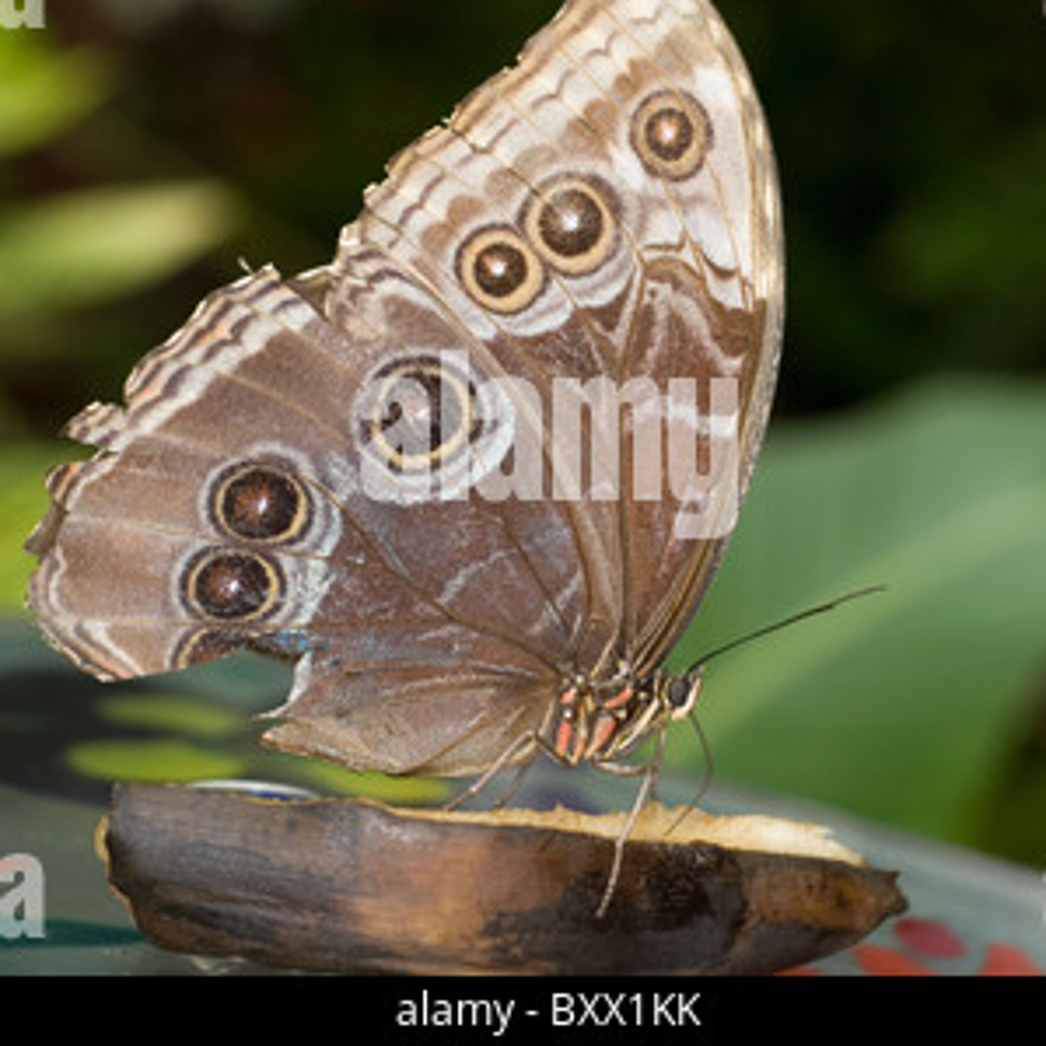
Query: What does the banana slice at (481,883) measure lengthwise?
A) 117 millimeters
B) 69 millimeters
C) 41 millimeters
Result: B) 69 millimeters
Query: distance camera the butterfly at (463,421)
A) 52 millimeters
B) 310 millimeters
C) 94 millimeters
D) 171 millimeters
Result: B) 310 millimeters
Query: Let me check the distance from the banana slice at (481,883) to the butterfly at (463,421).
A) 55 millimeters
B) 106 millimeters
Result: A) 55 millimeters
Query: Please report the distance between the lens and the banana slice at (481,883).
A) 166 millimeters
B) 273 millimeters
Result: B) 273 millimeters
